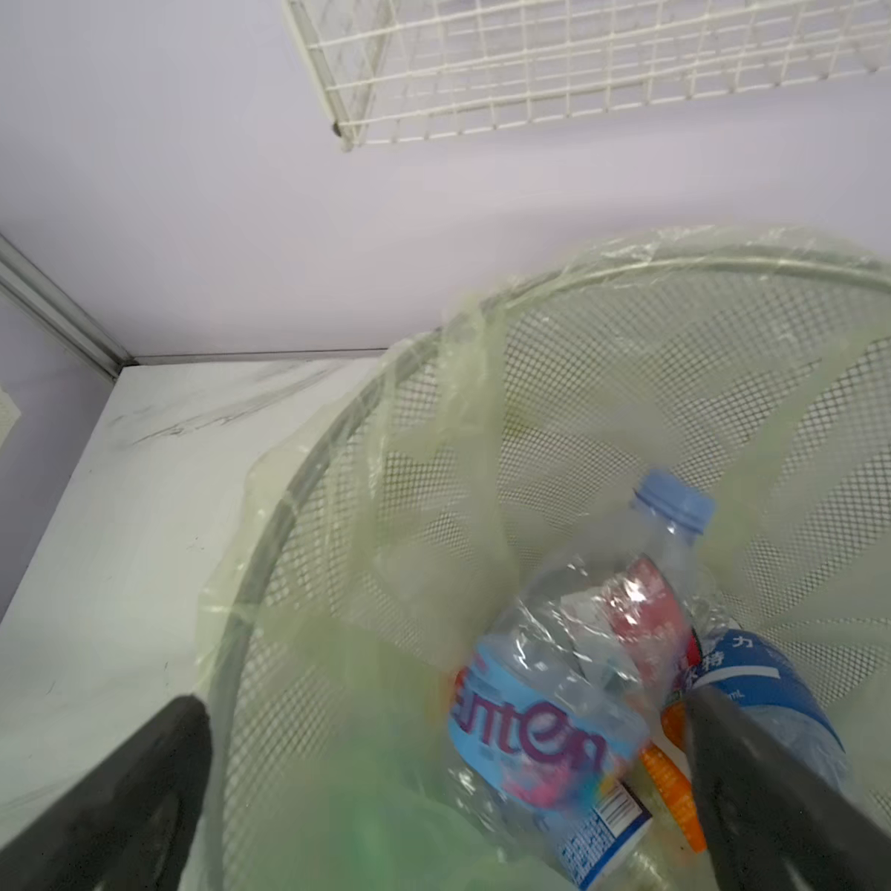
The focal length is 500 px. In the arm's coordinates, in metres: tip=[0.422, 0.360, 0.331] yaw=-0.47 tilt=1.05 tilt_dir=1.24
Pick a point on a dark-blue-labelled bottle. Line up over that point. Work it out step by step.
Dark-blue-labelled bottle: pixel (769, 695)
Where the gripper would land: (543, 756)
Offset right in the picture: about 0.121 m
Offset up in the picture: about 0.021 m
Picture right, in the arm's axes = (cos(yaw), sin(yaw)) = (cos(-0.47), sin(-0.47)) = (0.892, -0.453)
Picture up, in the arm's axes = (-sin(yaw), cos(yaw)) = (0.453, 0.892)
Move = offset right * picture right + offset up * picture up = 0.121 * (0.892, -0.453) + 0.021 * (0.453, 0.892) = (0.117, -0.036) m
New position = tip + move = (0.422, 0.360) + (0.117, -0.036) = (0.539, 0.324) m
Distance to move = sqrt(0.117^2 + (-0.036)^2) = 0.122 m
Lined up to begin with (within 0.02 m)? 0.122 >= 0.02, so no
